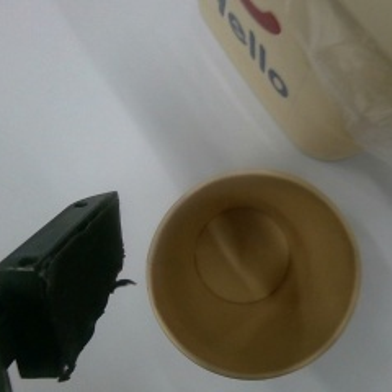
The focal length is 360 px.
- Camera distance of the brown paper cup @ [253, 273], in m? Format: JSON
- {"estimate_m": 0.200}
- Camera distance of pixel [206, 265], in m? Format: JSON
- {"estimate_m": 0.202}
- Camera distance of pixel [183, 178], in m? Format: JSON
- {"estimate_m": 0.209}
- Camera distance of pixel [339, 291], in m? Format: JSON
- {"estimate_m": 0.130}
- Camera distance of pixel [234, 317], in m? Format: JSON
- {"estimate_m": 0.176}
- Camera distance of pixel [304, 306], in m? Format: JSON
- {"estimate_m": 0.155}
